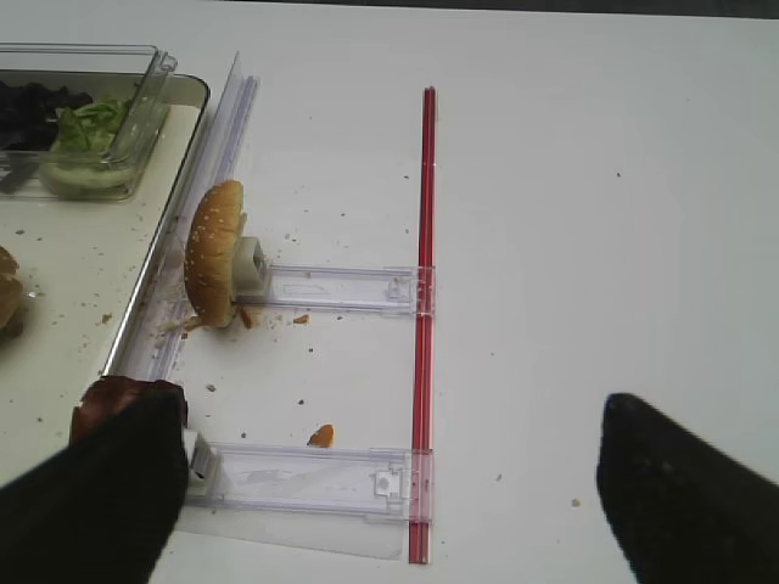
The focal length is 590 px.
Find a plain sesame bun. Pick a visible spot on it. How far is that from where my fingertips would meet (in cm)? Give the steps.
Where the fingertips would meet: pixel (391, 437), depth ≈ 11.9 cm
Plain sesame bun: pixel (217, 222), depth ≈ 34.3 cm
Ahead = object depth − fingertip depth = 34.3 − 11.9 = 22.4 cm
Right of the fingertips ≈ -10.1 cm
Down from the fingertips ≈ -6.3 cm
Total distance = √(ahead² + right² + down²) = √(22.4² + (-10.1)² + (-6.3)²) = 25.4 cm
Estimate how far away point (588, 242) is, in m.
0.440
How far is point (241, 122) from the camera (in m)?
0.518
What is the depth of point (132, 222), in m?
0.444
